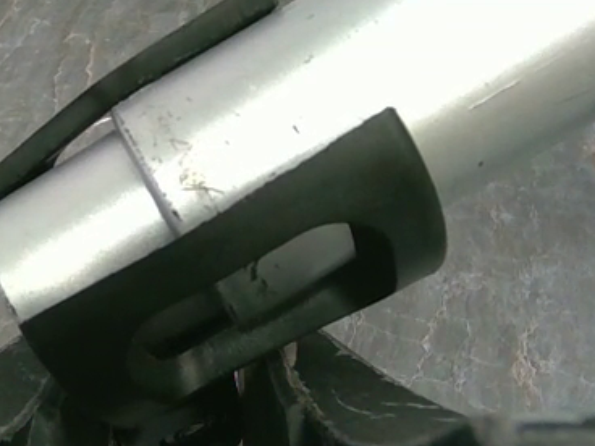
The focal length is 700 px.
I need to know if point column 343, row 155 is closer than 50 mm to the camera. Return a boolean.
false
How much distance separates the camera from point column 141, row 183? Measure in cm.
7.4 cm
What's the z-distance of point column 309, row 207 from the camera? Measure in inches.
2.9 in
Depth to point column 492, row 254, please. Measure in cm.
36.1 cm
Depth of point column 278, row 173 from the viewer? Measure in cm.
7.4 cm
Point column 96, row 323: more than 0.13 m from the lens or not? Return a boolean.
false
